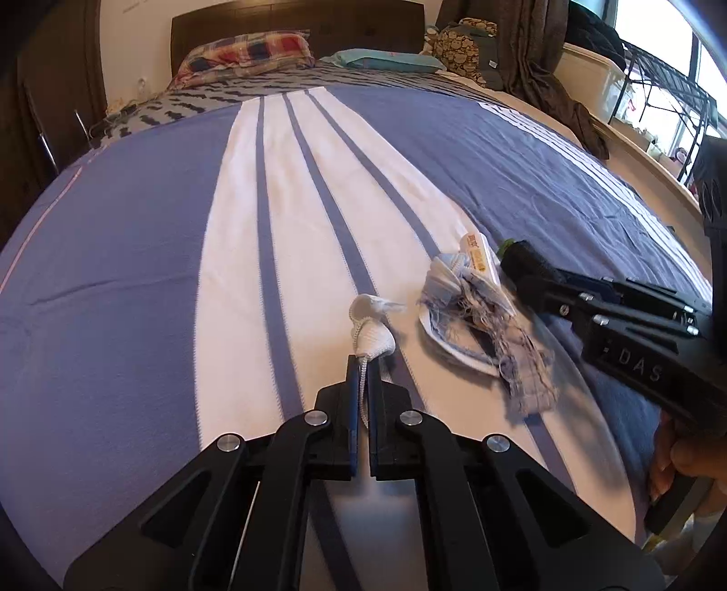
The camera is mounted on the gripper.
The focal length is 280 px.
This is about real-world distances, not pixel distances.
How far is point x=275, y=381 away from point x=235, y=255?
~3.7 inches
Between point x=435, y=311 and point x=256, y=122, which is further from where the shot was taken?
Farther: point x=256, y=122
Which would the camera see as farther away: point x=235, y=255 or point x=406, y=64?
Probably point x=406, y=64.
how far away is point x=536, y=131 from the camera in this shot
It's 21.8 inches away.
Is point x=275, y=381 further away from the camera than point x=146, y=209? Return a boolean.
false
